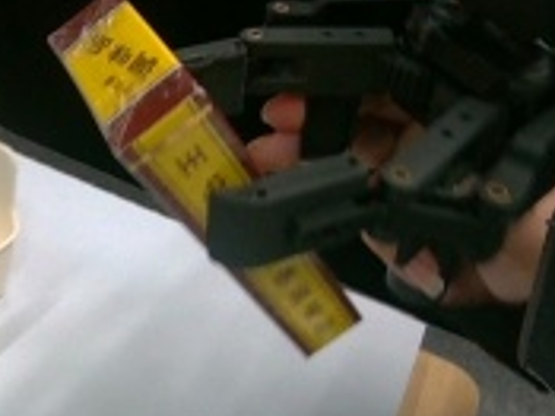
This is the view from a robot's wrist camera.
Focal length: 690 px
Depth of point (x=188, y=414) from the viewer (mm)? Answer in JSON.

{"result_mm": 378}

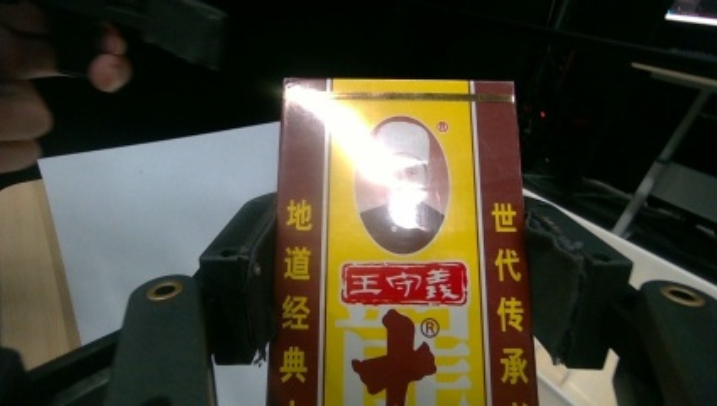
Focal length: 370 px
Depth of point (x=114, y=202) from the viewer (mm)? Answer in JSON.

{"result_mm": 425}

